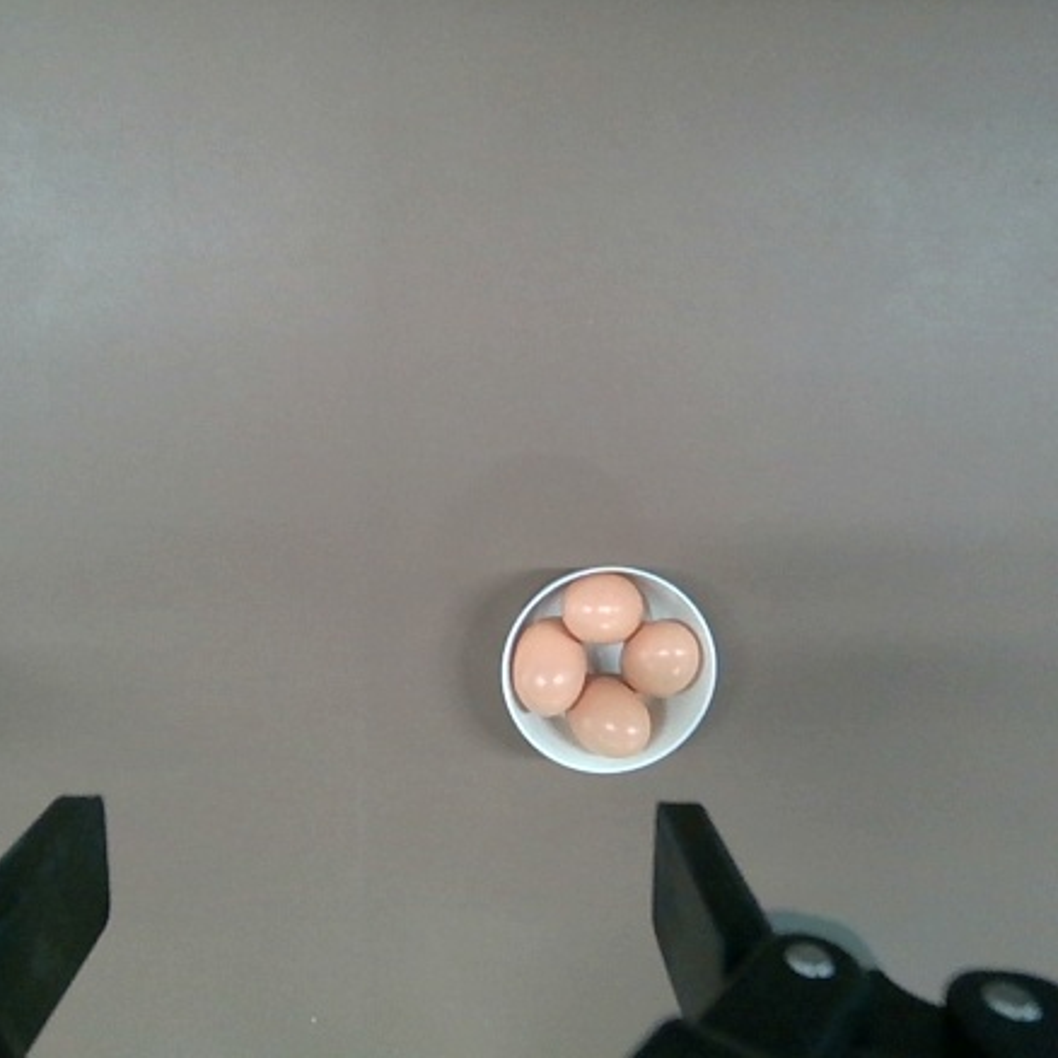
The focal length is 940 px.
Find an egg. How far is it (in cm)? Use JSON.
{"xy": [607, 721], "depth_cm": 50.8}
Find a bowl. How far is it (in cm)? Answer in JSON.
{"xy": [677, 713], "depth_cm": 52.7}
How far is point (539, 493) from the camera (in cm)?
54.7
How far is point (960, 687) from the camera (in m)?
0.566
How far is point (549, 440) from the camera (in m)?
0.543
